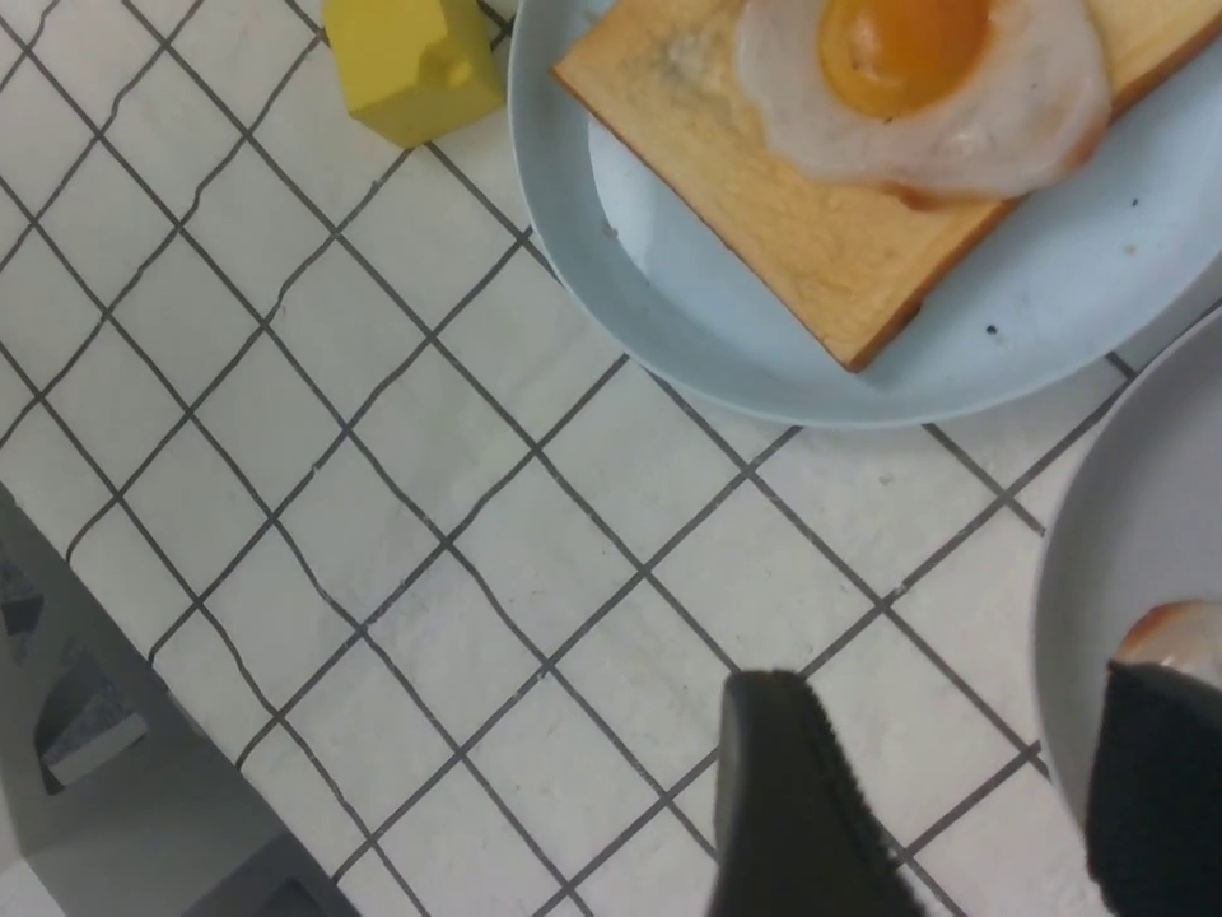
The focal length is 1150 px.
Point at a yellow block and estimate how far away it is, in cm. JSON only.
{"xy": [411, 57], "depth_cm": 31.9}
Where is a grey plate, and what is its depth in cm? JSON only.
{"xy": [1141, 508], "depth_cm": 27.2}
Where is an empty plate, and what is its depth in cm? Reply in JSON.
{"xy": [696, 319], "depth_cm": 31.8}
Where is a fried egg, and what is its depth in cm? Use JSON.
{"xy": [912, 89], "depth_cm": 27.7}
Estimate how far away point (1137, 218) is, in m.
0.28
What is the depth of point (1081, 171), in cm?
28.2
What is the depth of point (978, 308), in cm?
29.1
